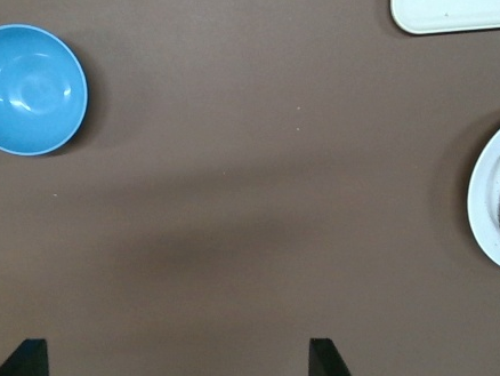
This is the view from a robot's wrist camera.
[request] Robot self-check: advance 17 cm in gripper direction; still short of the blue bowl at x=23, y=87? (Y/N)
[reply] Y
[request] For alignment with the blue bowl at x=23, y=87, how should the TCP move sideways and vertically in the tool frame? (in centimetres) Reply in plain English.
[reply] That's 20.0 cm to the left and 13.8 cm up.
